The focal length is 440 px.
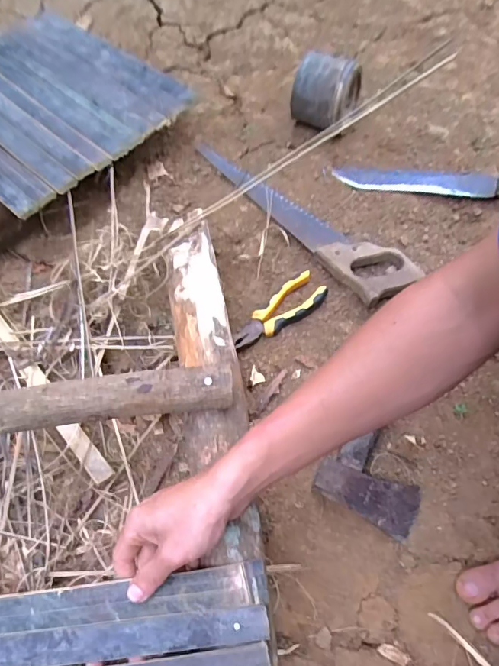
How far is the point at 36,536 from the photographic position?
0.466 m

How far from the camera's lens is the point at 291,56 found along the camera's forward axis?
0.944m

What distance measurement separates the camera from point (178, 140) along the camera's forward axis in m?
0.820

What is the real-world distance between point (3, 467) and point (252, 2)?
1029 mm

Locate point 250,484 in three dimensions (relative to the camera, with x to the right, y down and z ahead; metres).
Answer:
(0.001, 0.123, 0.342)

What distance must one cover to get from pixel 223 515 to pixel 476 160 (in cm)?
70.8

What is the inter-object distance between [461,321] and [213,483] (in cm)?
21.8

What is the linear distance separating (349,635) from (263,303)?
16.97 inches

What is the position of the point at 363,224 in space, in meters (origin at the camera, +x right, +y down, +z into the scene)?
(0.170, -0.155, 0.721)

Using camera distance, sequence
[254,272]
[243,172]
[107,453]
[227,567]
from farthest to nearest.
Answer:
[243,172], [254,272], [107,453], [227,567]

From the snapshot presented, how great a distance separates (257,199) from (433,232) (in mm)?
270

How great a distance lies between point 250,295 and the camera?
0.660m

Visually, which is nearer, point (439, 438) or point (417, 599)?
point (417, 599)

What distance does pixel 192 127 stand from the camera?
84.3 centimetres

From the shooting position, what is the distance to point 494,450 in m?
0.546

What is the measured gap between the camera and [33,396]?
0.407m

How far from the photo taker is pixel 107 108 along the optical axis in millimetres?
753

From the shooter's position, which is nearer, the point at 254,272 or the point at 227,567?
the point at 227,567

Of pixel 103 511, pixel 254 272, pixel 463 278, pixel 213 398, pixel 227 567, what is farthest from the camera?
pixel 254 272

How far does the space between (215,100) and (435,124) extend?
0.376 meters

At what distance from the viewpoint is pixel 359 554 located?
477 millimetres

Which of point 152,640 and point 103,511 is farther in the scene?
point 103,511

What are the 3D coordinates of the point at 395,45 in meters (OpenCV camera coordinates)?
(0.266, -0.514, 0.944)
